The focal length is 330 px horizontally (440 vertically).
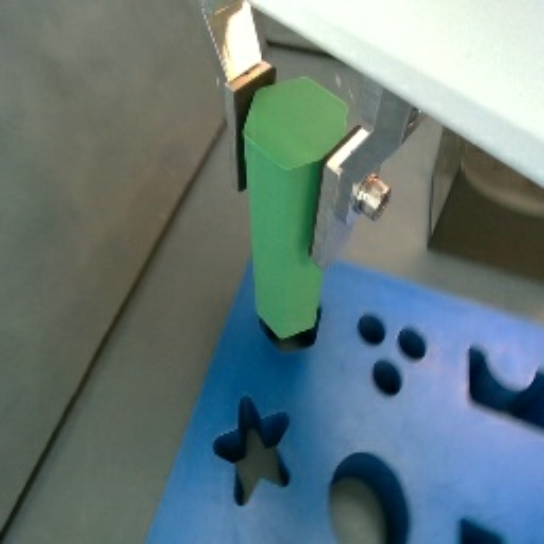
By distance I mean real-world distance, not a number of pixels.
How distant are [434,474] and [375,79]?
17.1 cm

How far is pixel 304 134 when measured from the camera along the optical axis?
12.2cm

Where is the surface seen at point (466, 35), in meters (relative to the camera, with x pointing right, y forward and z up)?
(0.040, 0.065, 0.036)

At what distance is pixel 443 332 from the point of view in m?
0.22

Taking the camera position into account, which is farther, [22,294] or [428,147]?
[428,147]

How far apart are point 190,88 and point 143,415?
0.894 ft

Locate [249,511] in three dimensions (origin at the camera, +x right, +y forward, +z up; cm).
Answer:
(-0.9, 17.8, -9.5)

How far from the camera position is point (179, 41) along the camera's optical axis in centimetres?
37.4

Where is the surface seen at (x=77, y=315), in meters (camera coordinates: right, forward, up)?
(-0.150, 0.264, -0.025)

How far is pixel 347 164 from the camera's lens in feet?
0.36

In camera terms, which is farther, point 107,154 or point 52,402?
point 107,154

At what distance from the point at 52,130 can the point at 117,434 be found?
0.19m

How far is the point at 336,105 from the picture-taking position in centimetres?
13.0

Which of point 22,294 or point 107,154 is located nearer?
point 22,294

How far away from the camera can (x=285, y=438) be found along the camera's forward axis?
0.637ft

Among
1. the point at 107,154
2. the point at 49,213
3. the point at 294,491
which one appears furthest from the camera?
the point at 107,154

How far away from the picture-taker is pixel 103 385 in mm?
266

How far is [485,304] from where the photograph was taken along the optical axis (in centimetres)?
28.5

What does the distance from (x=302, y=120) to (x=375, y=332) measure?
0.480ft

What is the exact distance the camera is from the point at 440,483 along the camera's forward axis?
0.589ft

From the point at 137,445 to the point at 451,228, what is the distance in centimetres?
29.1

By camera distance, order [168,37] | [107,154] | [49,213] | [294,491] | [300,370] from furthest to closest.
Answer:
[168,37] → [107,154] → [49,213] → [300,370] → [294,491]

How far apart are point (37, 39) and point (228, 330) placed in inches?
9.45
